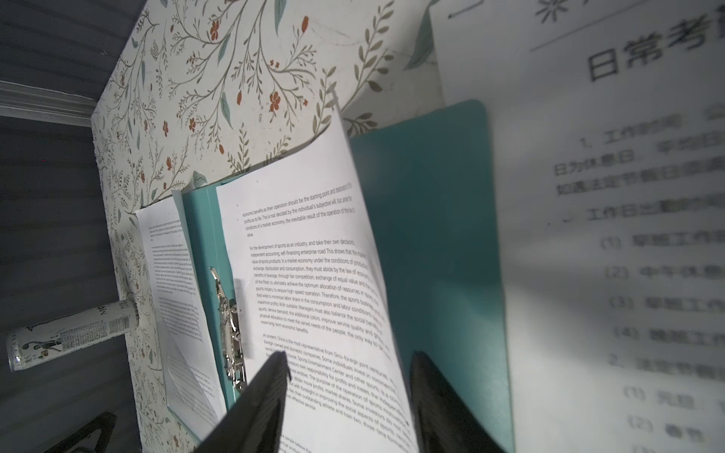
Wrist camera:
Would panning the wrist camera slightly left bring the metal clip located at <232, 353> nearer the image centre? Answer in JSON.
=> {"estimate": "yes"}
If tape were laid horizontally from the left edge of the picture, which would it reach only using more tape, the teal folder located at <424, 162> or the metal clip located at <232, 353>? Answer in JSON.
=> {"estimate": "the teal folder"}
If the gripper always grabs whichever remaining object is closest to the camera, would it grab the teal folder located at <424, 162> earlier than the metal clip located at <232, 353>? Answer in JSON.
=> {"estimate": "yes"}
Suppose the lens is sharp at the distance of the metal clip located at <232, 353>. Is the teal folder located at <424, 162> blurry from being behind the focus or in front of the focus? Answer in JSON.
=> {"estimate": "in front of the focus"}
